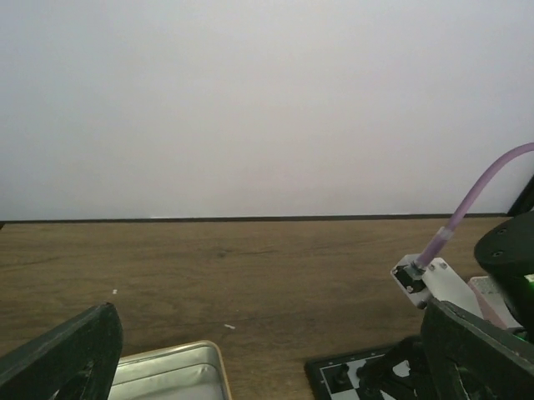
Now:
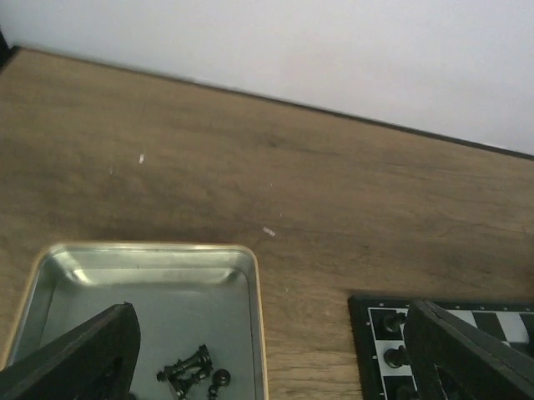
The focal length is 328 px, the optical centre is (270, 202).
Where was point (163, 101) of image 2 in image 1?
[127, 240]
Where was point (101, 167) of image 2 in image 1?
[81, 305]
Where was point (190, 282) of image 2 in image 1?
[169, 385]
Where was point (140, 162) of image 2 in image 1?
[114, 293]
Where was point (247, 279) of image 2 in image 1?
[216, 370]
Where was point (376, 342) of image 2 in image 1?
[332, 395]
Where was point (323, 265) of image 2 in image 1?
[278, 343]
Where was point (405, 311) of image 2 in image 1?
[350, 363]
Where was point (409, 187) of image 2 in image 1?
[337, 263]
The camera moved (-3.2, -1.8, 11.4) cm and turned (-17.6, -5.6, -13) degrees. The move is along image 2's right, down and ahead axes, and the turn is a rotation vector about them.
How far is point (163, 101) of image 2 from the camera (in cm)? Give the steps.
Match in image 1: (127, 240)
Lens distortion: small
Without the rotation = (127, 240) rotated by (17.6, 5.6, 13) degrees = (167, 110)
Disparity in y = 110 - 101 = 9 px, too small to triangulate
Depth by eye ≈ 47.2 cm
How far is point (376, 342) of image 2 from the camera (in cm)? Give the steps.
Match in image 1: (332, 395)
Lens distortion: small
Without the rotation = (332, 395) rotated by (17.6, 5.6, 13) degrees = (326, 291)
Disparity in y = 291 - 342 = -51 px
Pixels from centre = 291 - 202 = 89 px
Depth = (focal length · move down - pixels from centre · move ahead) / disparity = (328 · (-1.8) - 89 · 11.4) / (-51) = (-590.4 - 1014.6) / (-51) = -1605 / (-51) = 31.5 cm
